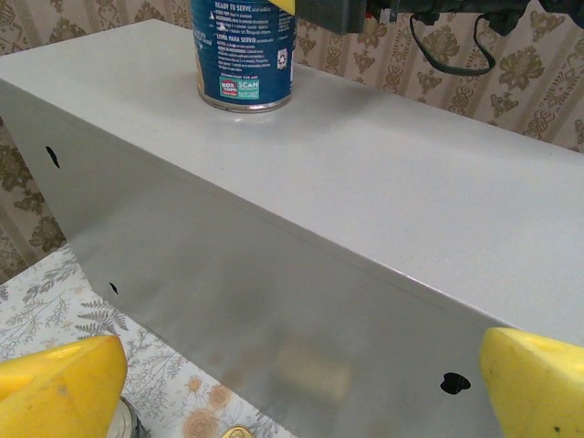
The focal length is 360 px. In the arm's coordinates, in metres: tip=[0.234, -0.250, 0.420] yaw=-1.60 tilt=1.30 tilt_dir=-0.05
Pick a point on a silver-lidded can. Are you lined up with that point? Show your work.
Silver-lidded can: pixel (122, 420)
Spot straight below the gripper: (291, 424)
Error right in the image ≈ -0.150 m
Error up in the image ≈ 0.080 m
Image right, in the arm's axes = (cos(yaw), sin(yaw)) = (cos(-1.60), sin(-1.60)) = (-0.029, -1.000)
Image up, in the arm's axes = (-sin(yaw), cos(yaw)) = (1.000, -0.029)
Move = error right · image right + error up · image up = -0.150 · (-0.029, -1.000) + 0.080 · (1.000, -0.029) = (0.084, 0.148) m
Goal = tip + move = (0.234, -0.250) + (0.084, 0.148) = (0.318, -0.102) m
Length of the move = √(0.084² + 0.148²) = 0.170 m
Lined up (within 0.02 m)? 0.170 ≥ 0.02, so no
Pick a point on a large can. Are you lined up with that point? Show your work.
Large can: pixel (244, 36)
Spot straight below the gripper: (291, 424)
Error right in the image ≈ -0.037 m
Error up in the image ≈ 0.221 m
Image right, in the arm's axes = (cos(yaw), sin(yaw)) = (cos(-1.60), sin(-1.60)) = (-0.029, -1.000)
Image up, in the arm's axes = (-sin(yaw), cos(yaw)) = (1.000, -0.029)
Move = error right · image right + error up · image up = -0.037 · (-0.029, -1.000) + 0.221 · (1.000, -0.029) = (0.222, 0.031) m
Goal = tip + move = (0.234, -0.250) + (0.222, 0.031) = (0.456, -0.219) m
Length of the move = √(0.222² + 0.031²) = 0.224 m
Lined up (within 0.02 m)? 0.224 ≥ 0.02, so no
